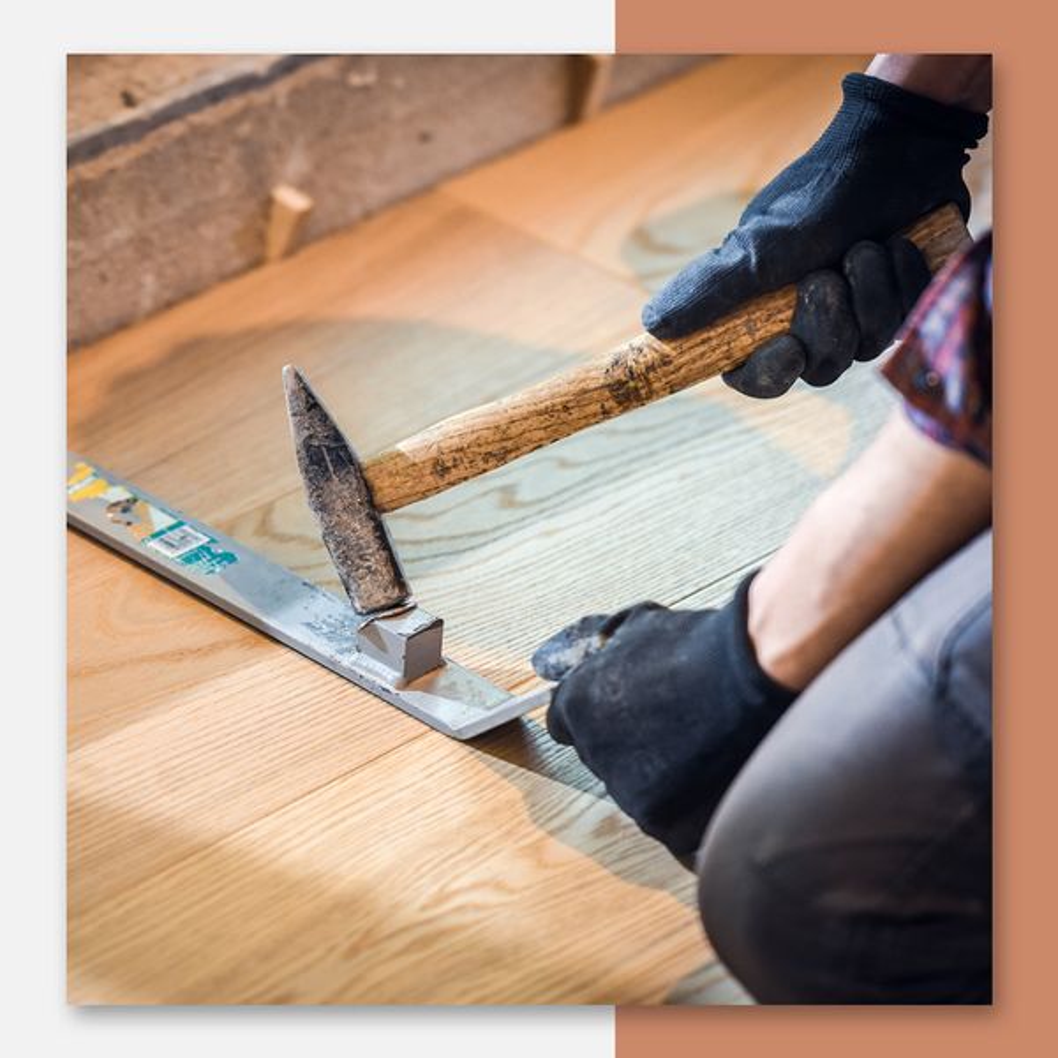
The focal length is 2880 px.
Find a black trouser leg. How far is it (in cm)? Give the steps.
Pixel: (868, 819)
Edges: (804, 1002), (988, 533)
Size in the image = sqrt((988 - 804)^2 + (1002 - 533)^2) = 504 px
Physical size: about 20.2 cm
Distance from the camera = focal length * physical size / size in the image = 2880 * 20.2 / 504 = 115.4 cm
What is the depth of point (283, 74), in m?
1.588
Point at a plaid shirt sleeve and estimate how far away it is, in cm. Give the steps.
Pixel: (951, 355)
Edges: (944, 443), (958, 254)
Size in the image = sqrt((958 - 944)^2 + (443 - 254)^2) = 190 px
Physical size: about 7.6 cm
Distance from the camera = focal length * physical size / size in the image = 2880 * 7.6 / 190 = 115.2 cm
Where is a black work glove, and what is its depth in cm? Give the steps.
Pixel: (827, 208)
Edges: (658, 335), (954, 106)
Size in the image = sqrt((954 - 658)^2 + (335 - 106)^2) = 374 px
Physical size: about 17.1 cm
Distance from the camera = focal length * physical size / size in the image = 2880 * 17.1 / 374 = 131.7 cm
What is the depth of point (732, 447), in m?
1.518
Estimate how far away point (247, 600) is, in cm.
138.9
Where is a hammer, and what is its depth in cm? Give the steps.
Pixel: (517, 427)
Edges: (316, 517), (961, 226)
Size in the image = sqrt((961 - 316)^2 + (517 - 226)^2) = 708 px
Physical size: about 31.9 cm
Distance from the camera = focal length * physical size / size in the image = 2880 * 31.9 / 708 = 129.8 cm
